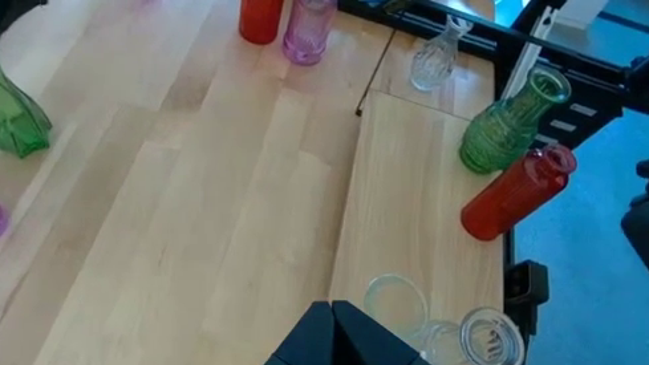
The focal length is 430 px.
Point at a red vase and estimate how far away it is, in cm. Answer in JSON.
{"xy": [530, 183], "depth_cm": 42.6}
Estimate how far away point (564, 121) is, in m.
0.782
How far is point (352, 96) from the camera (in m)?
0.634
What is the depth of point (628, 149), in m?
1.991
